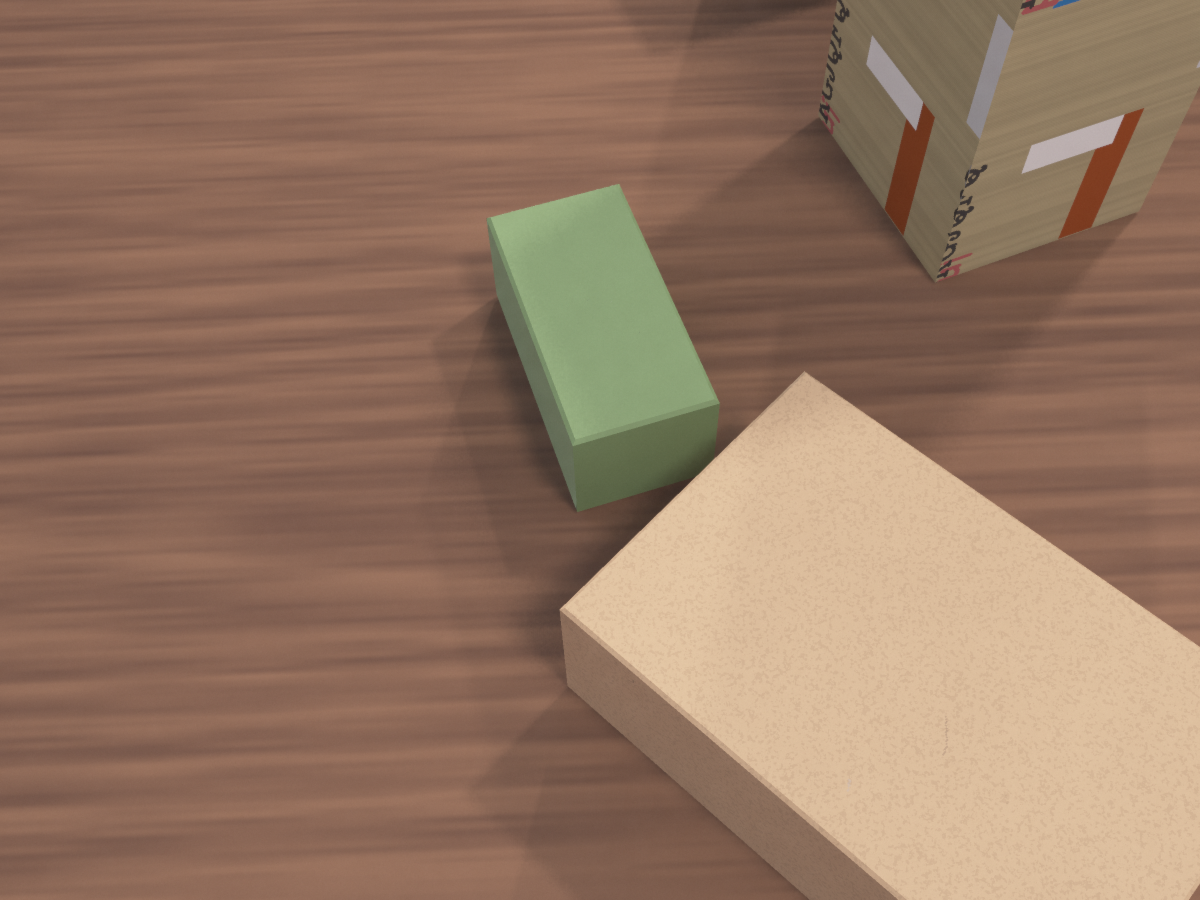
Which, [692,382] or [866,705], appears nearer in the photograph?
[866,705]

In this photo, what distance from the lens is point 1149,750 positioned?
9.83 inches

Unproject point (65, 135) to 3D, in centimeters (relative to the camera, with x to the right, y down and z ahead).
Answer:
(-16.2, -9.5, 40.0)

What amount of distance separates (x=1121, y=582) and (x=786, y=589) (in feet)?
0.323

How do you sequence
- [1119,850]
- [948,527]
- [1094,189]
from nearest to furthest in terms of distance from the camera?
1. [1119,850]
2. [948,527]
3. [1094,189]

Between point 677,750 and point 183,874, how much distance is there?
0.110 meters

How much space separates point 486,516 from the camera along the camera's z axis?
1.076 ft

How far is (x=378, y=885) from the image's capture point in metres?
0.281

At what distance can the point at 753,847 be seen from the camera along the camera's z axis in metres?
0.282

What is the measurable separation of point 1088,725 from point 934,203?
5.99 inches

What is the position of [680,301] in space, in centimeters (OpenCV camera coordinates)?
(2.2, -4.1, 36.3)

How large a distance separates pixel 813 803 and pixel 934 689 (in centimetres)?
3.4

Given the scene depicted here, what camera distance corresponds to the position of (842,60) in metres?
0.371

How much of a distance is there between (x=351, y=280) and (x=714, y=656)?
0.167 m

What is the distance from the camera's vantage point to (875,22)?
1.134 feet

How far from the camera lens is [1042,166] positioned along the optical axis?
1.107 ft

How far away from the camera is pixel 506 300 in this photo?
34.5cm

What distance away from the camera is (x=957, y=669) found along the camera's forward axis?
0.849 feet

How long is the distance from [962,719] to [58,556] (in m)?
0.216

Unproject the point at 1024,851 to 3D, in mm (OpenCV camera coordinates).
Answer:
(77, 73, 240)

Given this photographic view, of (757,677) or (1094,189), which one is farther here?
(1094,189)

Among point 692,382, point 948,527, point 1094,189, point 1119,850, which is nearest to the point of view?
point 1119,850

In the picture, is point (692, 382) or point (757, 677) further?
point (692, 382)
